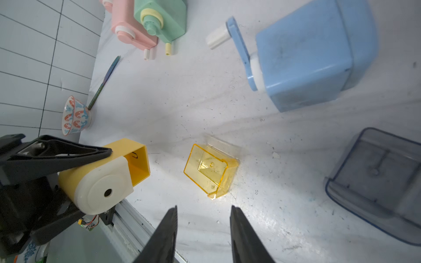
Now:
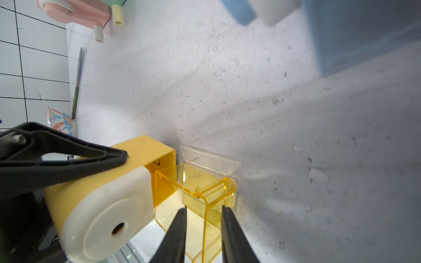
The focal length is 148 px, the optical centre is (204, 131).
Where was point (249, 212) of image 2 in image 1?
[241, 177]
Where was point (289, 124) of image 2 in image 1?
[266, 131]
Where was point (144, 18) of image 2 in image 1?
[187, 56]
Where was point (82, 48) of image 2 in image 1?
[119, 57]
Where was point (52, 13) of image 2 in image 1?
[122, 37]
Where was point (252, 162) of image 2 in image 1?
[246, 149]
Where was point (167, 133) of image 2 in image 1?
[192, 130]
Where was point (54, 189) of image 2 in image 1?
moved
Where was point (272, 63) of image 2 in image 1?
[261, 101]
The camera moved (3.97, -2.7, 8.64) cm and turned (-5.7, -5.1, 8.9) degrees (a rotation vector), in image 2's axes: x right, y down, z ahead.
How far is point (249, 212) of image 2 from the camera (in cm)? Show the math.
Same point in image 1: (241, 177)
Lens distortion: small, but non-square pixels can throw off triangulation
Depth ≈ 10.5 cm
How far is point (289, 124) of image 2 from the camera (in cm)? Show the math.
Same point in image 1: (266, 131)
Lens distortion: small
Without the rotation = (266, 131) rotated by (5.7, 5.1, -8.9) degrees = (281, 105)
Parallax in y = 105 − 124 = -19 px
Pixels from centre = 105 − 131 = -26 px
Depth = (focal length × move down − pixels from centre × move ahead) ÷ parallax = (148 × (-2.7) − (-26) × 8.64) ÷ (-19) = (-399.6 − (-224.64)) ÷ (-19) = -174.96 ÷ (-19) = 9.2 cm
